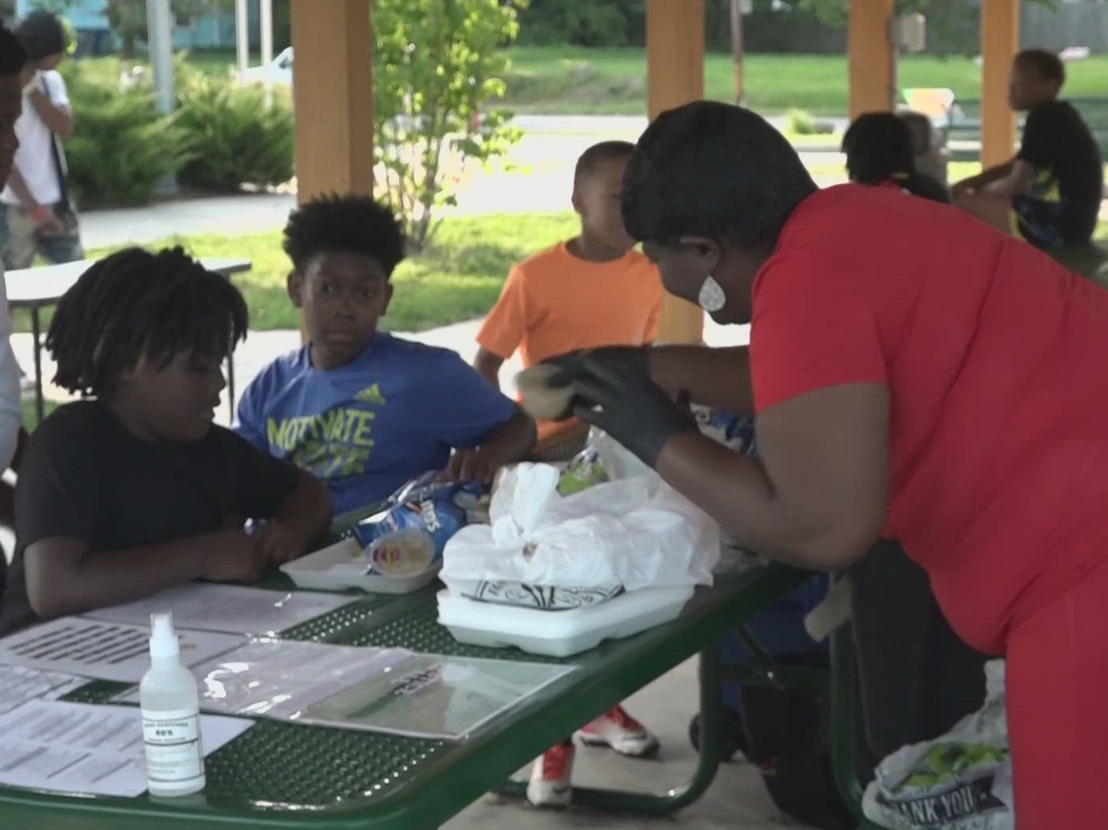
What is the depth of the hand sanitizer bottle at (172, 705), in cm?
175.5
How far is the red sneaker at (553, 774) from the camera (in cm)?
373.2
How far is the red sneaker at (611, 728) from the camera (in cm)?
414.5
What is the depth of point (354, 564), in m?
2.625
